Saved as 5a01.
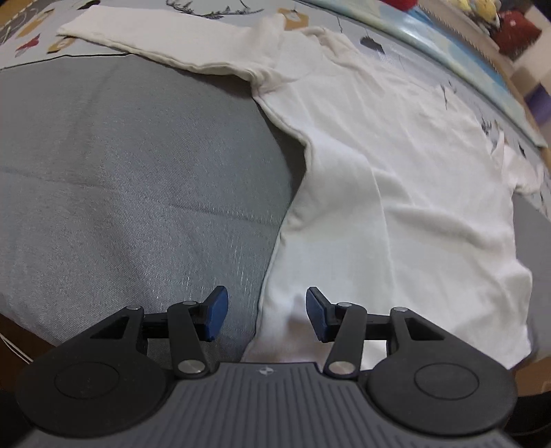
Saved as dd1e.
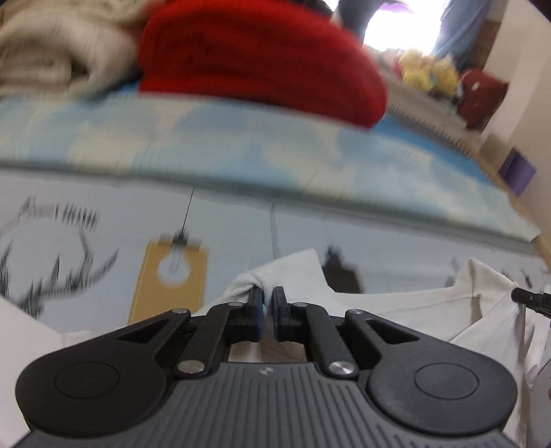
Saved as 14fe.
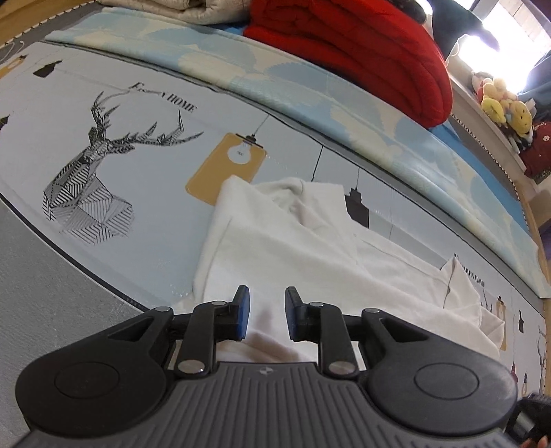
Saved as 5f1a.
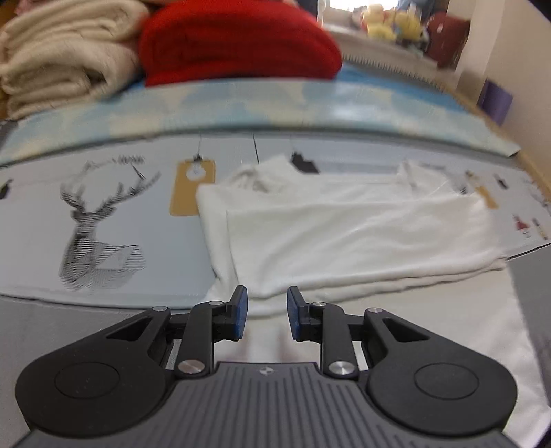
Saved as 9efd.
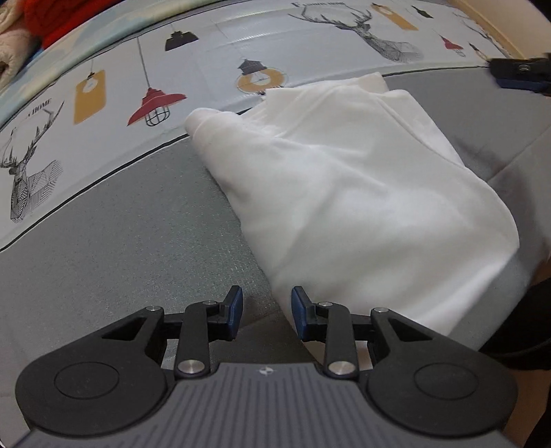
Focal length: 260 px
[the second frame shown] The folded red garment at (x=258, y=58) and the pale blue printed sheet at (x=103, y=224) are 41.7 centimeters apart.
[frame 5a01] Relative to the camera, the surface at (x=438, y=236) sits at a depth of 24.8 centimeters.
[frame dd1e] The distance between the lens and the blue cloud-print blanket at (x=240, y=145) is 37.9 centimeters.
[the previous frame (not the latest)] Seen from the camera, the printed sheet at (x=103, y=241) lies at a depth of 27.7 centimeters.
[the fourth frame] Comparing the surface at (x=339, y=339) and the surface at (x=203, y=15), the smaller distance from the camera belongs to the surface at (x=339, y=339).
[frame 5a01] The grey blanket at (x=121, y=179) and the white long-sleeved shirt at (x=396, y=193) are 27.1 centimeters apart.
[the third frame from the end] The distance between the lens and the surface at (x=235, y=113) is 35.0 centimeters.
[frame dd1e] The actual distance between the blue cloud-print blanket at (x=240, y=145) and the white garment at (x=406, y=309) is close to 32.2 centimeters.
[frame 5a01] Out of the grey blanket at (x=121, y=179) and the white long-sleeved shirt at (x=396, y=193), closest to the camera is the grey blanket.
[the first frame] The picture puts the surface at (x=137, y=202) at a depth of 19.5 centimeters.
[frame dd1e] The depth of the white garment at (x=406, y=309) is 24.7 centimeters.
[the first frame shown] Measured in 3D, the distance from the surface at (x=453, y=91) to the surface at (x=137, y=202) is 66.2 centimeters.
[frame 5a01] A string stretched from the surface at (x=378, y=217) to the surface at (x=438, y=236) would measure 9.4 centimeters.
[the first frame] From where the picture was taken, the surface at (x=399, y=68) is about 37.5 centimeters away.
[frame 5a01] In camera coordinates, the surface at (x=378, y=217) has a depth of 23.0 centimeters.
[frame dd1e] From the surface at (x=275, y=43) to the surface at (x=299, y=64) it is 6.7 centimeters.
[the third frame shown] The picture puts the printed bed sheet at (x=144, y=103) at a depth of 30.7 centimeters.
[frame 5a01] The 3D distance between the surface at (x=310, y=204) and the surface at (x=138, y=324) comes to 17.2 centimeters.
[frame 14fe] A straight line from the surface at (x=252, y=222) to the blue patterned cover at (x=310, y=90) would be 34.9 centimeters long.
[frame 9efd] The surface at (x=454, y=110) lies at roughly 27.9 centimeters from the camera.
